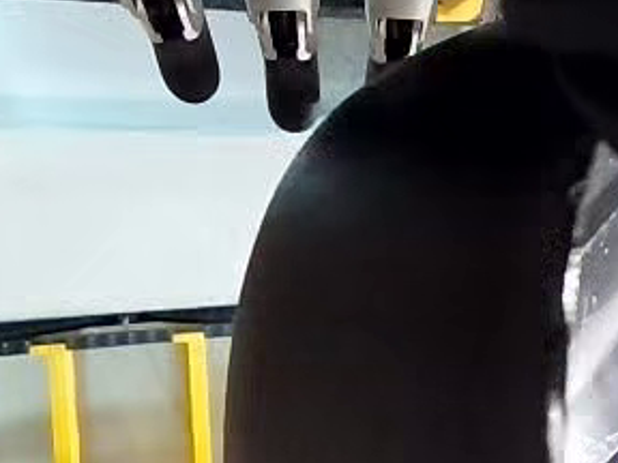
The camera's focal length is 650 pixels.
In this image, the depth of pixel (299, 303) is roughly 3.9 in.
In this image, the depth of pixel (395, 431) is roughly 3.5 in.
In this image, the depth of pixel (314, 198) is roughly 3.9 in.
